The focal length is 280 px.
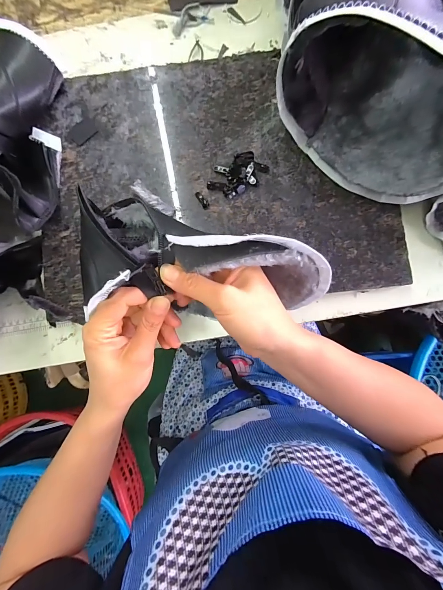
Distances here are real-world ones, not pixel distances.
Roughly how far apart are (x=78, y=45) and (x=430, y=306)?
650 mm

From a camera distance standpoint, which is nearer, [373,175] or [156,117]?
[373,175]

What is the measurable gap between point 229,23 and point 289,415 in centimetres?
59.2

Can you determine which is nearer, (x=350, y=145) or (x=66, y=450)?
(x=66, y=450)

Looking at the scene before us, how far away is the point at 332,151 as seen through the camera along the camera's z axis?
35.9cm

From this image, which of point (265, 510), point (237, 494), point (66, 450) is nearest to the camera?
point (265, 510)

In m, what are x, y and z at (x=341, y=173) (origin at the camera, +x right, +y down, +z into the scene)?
(0.155, -0.158, 0.365)

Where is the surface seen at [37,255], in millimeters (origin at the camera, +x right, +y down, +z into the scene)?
(-258, -55, 394)

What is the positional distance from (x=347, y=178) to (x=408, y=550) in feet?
1.208

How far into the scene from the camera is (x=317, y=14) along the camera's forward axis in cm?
25.2

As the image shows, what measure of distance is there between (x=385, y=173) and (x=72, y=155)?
41.7 centimetres

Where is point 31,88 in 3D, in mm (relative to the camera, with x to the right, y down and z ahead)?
(-253, -277, 375)

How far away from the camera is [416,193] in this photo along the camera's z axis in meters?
0.332

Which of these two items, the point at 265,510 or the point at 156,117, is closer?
the point at 265,510

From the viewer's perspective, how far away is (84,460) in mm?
264

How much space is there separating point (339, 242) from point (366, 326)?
819 mm

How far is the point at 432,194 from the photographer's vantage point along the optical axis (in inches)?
13.14

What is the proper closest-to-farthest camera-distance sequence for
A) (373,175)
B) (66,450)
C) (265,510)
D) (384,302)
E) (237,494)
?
(265,510), (237,494), (66,450), (373,175), (384,302)

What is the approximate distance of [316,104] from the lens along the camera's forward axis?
13.84 inches

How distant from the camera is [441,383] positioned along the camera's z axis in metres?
0.642

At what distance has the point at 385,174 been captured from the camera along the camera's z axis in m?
0.341

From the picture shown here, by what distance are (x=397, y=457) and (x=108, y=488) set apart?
82.8cm

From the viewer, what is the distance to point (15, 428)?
932 mm
